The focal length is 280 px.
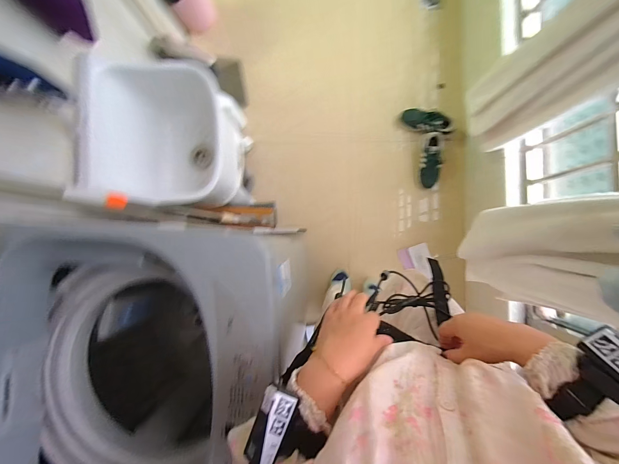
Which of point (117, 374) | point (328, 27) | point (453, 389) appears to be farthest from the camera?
point (328, 27)

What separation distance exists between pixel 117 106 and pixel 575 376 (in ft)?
3.662

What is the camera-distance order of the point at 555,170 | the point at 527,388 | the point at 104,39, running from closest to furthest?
the point at 527,388 → the point at 104,39 → the point at 555,170

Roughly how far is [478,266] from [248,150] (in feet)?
3.521

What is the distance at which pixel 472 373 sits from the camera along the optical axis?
1.002ft

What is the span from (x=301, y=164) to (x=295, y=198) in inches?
6.41

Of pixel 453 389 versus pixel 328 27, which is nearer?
pixel 453 389

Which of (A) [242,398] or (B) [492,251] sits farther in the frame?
(B) [492,251]

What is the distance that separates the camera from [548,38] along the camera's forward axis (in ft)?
2.237

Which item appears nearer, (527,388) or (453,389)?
(527,388)

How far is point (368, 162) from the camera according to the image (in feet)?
4.078

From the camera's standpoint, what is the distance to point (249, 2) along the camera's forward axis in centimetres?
136.2

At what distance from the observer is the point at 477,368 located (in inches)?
12.31

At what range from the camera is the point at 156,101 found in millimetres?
901

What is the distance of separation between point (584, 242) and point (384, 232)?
729mm

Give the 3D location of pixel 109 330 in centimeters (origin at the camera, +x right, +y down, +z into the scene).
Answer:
(-52.6, 26.1, 72.6)

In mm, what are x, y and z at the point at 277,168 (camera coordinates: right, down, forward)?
(-151, -297, 1290)

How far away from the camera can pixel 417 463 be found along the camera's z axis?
0.214m

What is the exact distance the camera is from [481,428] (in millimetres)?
238

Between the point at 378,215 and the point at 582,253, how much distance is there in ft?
2.460

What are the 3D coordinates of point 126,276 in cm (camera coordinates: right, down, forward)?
(-42.2, 10.3, 63.4)

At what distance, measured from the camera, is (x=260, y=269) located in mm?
424

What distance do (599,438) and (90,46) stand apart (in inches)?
46.25
